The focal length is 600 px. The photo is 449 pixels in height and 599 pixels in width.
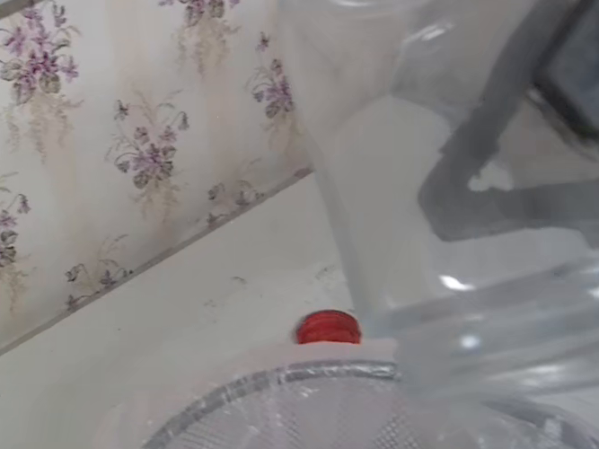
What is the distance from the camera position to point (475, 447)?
29.3 centimetres

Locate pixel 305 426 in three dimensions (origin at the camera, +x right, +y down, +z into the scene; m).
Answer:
(0.000, 0.094, 0.317)

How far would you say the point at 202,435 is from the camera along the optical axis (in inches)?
11.34

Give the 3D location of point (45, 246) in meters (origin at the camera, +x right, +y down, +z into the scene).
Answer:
(-0.305, 0.025, 0.686)

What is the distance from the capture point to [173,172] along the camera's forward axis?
792 millimetres

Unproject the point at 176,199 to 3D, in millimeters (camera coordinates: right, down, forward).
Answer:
(-167, -31, 812)

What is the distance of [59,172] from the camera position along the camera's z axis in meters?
0.667

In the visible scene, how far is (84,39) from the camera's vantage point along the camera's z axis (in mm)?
634

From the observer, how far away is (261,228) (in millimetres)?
830

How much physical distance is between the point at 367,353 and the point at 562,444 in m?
0.079

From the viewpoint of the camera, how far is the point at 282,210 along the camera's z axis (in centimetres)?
85.7

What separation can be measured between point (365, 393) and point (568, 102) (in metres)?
0.222

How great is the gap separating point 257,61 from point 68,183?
0.300 metres

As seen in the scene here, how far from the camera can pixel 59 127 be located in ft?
2.122

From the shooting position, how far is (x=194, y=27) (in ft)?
2.407
